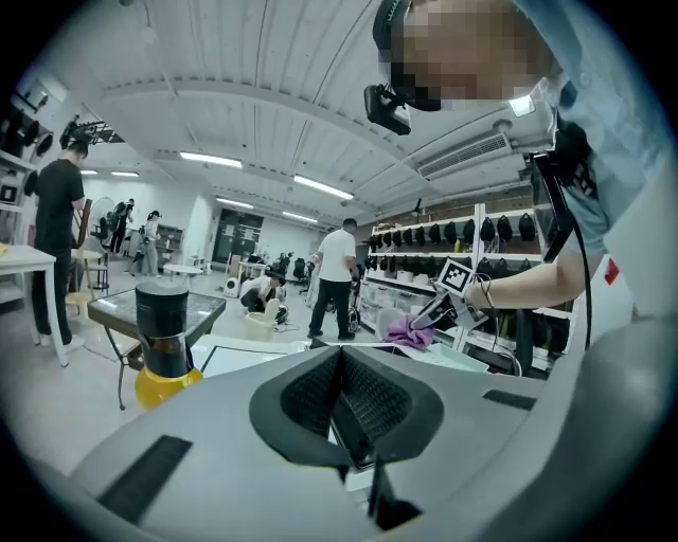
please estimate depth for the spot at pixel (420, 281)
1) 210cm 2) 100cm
1
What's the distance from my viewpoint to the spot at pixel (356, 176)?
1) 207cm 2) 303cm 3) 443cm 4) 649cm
2
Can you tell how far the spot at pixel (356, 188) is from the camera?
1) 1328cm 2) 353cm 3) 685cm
2
